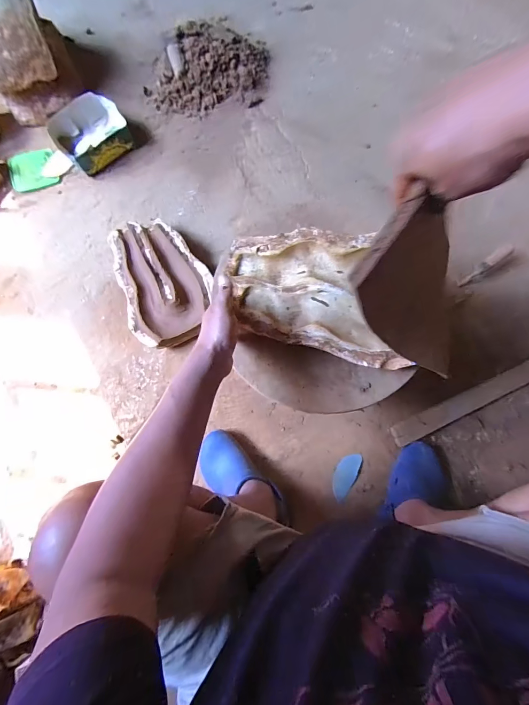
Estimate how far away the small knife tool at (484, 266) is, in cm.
85.3
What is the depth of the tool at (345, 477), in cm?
79.2
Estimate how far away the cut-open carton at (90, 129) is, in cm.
97.5
